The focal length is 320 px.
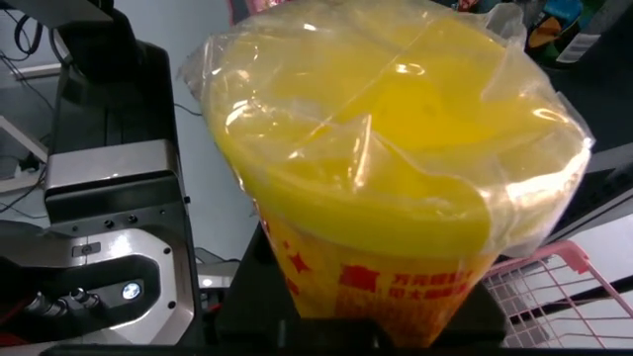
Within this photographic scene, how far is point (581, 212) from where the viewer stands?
0.44 m

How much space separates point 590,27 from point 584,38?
11 millimetres

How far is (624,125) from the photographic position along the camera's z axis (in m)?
0.31

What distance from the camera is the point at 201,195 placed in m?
1.27

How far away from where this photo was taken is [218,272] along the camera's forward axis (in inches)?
35.50

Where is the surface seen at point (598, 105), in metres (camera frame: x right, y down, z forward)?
(0.290, -0.074, 0.328)

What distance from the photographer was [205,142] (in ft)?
4.53

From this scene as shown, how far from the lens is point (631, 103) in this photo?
12.82 inches

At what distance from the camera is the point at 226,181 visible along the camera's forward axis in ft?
4.23

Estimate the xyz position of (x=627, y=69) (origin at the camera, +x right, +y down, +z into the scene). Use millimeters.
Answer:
(338, -117, 347)

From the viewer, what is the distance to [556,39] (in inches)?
12.69

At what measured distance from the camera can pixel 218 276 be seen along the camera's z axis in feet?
2.93

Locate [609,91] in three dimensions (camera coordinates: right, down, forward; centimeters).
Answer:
(30.8, -9.0, 33.5)
